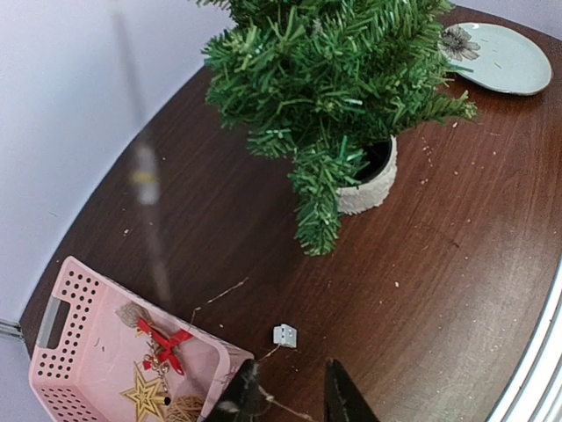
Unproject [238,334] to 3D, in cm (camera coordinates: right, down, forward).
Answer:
(-5.5, 12.5, 30.4)

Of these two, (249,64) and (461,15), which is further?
(461,15)

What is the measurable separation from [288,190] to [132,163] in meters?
0.33

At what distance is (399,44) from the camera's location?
0.16 m

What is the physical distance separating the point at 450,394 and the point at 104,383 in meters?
0.43

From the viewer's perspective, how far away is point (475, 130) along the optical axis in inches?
12.54

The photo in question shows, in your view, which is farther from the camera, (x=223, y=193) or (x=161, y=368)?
(x=223, y=193)

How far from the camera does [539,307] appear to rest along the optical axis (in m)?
0.21

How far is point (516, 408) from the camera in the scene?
0.600 ft

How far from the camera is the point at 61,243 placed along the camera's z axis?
0.48 m

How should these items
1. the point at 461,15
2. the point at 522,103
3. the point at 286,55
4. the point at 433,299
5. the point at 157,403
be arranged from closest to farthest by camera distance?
the point at 286,55, the point at 433,299, the point at 157,403, the point at 522,103, the point at 461,15

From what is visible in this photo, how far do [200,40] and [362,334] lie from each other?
0.66 meters

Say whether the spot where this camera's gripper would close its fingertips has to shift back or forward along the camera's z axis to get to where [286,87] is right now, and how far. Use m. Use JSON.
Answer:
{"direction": "forward", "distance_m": 0.040}

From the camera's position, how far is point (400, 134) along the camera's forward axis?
34.8 centimetres

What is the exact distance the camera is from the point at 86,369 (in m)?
0.34

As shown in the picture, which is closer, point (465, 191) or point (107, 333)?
point (465, 191)

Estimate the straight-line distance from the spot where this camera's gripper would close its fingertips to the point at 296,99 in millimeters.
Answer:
121

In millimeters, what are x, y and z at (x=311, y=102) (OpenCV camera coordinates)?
(11, -58, 139)

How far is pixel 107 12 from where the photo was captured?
384 mm

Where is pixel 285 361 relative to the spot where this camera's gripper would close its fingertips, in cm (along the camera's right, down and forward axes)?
(-0.4, 9.1, 18.4)

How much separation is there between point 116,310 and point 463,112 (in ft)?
1.45

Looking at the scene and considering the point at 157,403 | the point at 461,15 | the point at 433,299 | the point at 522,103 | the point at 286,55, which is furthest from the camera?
the point at 461,15

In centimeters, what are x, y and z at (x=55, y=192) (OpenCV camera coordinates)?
(-47.1, -5.4, 46.8)

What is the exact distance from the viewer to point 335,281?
11.72 inches

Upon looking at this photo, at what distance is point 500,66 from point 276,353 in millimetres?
513

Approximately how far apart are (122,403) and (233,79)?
0.40 metres

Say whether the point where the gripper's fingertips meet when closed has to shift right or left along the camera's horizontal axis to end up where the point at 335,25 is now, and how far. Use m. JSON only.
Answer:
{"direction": "right", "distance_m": 0.029}
